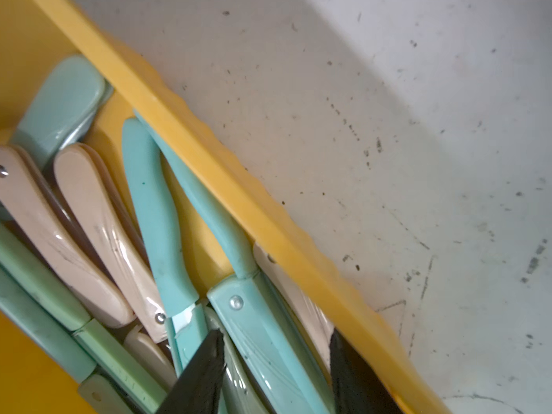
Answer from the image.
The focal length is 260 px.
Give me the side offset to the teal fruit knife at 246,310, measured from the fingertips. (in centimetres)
left 1.3cm
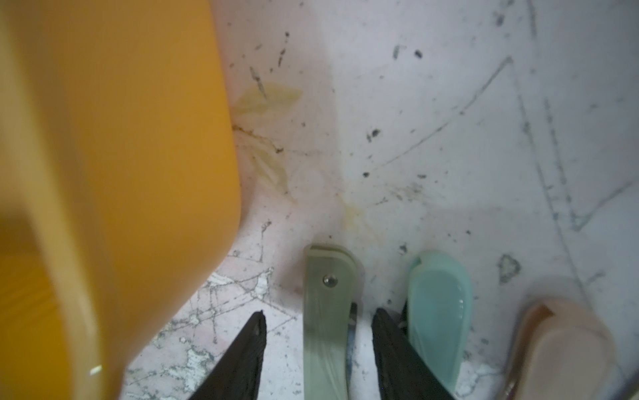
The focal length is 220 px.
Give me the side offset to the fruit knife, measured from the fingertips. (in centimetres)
right 0.4cm
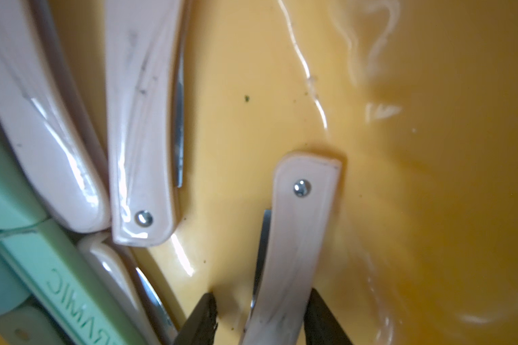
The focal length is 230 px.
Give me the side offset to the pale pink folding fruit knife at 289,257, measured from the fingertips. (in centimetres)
right 1.1cm
